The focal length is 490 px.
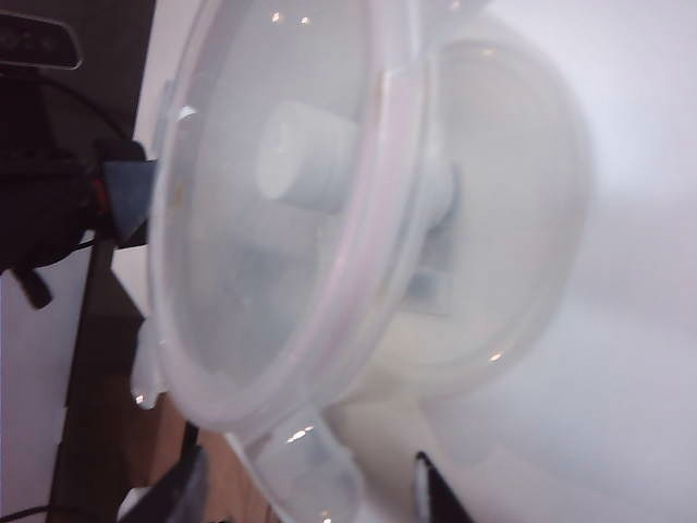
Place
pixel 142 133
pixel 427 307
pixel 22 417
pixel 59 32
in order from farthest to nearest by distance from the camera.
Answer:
pixel 22 417 → pixel 142 133 → pixel 59 32 → pixel 427 307

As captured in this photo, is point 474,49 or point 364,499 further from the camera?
point 364,499

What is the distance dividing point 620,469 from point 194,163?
0.19 metres

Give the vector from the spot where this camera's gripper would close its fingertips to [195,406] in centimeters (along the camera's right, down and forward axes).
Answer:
(-3.8, 0.7, 5.2)

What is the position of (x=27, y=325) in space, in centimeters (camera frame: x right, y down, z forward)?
(-76.6, 15.3, 116.5)

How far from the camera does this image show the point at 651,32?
13.6cm

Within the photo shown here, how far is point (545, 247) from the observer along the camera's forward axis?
156 millimetres

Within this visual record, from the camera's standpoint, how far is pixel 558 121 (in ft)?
0.52

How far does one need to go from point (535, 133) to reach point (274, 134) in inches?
3.40

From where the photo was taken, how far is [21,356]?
3.854 feet

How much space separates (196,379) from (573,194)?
0.429ft

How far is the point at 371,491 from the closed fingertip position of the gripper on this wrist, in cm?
13.1

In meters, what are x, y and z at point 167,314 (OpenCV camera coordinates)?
(-0.070, 0.020, 0.185)

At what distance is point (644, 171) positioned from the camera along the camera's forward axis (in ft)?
0.44

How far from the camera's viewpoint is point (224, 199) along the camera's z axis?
216 millimetres

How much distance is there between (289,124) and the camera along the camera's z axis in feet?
0.52

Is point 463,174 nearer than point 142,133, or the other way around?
point 463,174

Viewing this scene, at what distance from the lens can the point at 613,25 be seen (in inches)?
5.73

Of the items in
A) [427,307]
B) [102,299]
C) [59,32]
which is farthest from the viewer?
[102,299]

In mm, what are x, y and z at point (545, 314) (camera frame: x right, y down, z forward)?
(59, 17, 153)

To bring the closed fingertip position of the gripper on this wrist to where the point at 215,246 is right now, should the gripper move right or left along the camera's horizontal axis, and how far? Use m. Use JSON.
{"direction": "left", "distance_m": 0.050}

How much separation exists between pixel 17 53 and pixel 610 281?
29.0 cm

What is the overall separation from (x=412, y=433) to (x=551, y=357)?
0.229 feet

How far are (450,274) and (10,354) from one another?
1.30 m

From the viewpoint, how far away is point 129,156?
26.7 cm

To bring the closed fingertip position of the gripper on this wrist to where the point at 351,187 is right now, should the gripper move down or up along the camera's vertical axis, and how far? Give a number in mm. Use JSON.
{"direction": "up", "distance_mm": 52}

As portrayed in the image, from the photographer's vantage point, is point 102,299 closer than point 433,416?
No
